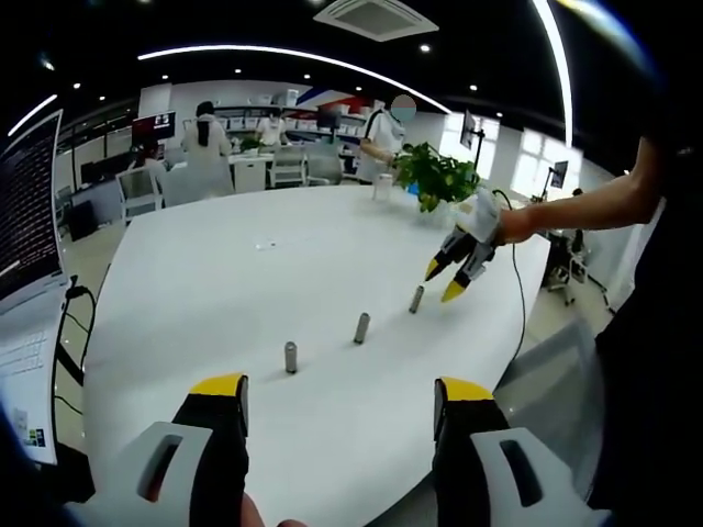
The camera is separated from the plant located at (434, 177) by 77.3 cm.
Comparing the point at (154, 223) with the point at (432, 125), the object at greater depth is the point at (432, 125).
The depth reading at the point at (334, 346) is 34.6 cm.
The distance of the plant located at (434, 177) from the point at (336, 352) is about 73.6 cm.
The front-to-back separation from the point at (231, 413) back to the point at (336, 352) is 26.2 cm.
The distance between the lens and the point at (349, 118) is 497.9 cm.
